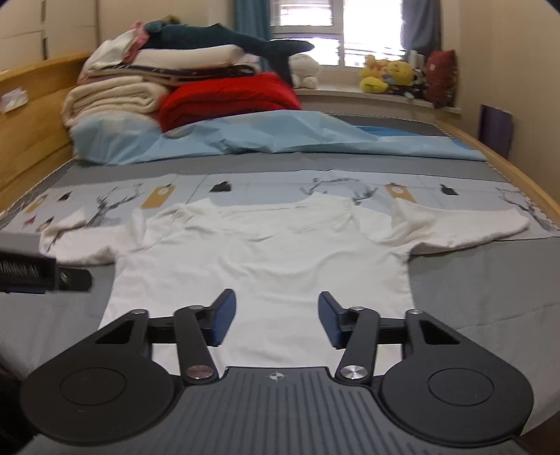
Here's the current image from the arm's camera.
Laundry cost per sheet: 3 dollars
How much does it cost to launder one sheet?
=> Laundering one sheet costs 3 dollars.
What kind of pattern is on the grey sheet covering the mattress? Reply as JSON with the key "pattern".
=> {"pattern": "scattered printed motifs"}
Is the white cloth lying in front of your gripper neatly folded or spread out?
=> The white cloth is spread out.
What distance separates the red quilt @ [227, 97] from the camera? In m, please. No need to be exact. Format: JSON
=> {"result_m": 0.84}
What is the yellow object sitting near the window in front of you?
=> A yellow stuffed toy
